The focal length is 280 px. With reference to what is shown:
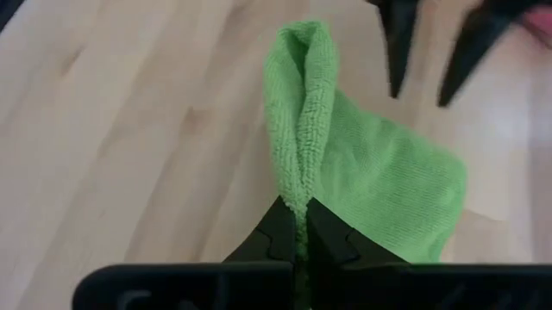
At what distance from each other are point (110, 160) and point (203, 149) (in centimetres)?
6.4

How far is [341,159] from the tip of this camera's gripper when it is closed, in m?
0.104

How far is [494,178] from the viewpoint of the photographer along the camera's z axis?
239mm

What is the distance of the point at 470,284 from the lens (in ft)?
0.118

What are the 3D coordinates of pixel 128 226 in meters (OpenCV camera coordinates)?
(-0.096, 0.046, 0.185)

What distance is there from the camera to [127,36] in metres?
0.221

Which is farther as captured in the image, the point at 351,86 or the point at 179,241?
the point at 351,86

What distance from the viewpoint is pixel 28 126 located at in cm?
19.1

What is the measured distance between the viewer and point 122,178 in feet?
0.630

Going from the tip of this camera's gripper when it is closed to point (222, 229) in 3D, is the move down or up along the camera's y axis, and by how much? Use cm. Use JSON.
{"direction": "down", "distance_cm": 3.2}

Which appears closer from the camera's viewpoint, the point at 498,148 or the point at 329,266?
the point at 329,266

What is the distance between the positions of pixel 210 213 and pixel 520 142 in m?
0.281

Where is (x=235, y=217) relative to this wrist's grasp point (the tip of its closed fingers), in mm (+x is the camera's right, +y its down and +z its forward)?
(-38, 24, 88)

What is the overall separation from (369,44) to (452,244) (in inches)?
7.22

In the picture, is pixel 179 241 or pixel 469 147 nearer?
pixel 179 241

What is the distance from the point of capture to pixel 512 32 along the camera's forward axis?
0.287 m

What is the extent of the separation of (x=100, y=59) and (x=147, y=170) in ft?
0.313

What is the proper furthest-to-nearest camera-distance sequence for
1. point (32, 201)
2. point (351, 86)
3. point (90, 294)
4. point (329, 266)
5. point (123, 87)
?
point (351, 86), point (123, 87), point (32, 201), point (329, 266), point (90, 294)

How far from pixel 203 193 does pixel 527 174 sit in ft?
0.914

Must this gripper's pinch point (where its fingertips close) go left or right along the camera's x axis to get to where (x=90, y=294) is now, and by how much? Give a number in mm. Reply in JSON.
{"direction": "left", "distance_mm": 34}

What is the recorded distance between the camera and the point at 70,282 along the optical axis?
171 mm

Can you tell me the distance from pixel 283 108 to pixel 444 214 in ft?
0.524

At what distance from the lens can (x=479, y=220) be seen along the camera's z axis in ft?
0.744

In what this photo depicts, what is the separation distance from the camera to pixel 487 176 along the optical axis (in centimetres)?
23.9

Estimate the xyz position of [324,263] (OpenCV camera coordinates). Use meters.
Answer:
(0.013, 0.027, 0.072)

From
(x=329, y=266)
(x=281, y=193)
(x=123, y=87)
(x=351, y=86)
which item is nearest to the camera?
(x=329, y=266)

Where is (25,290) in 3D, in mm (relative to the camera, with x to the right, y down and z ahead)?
(-148, 80, 166)
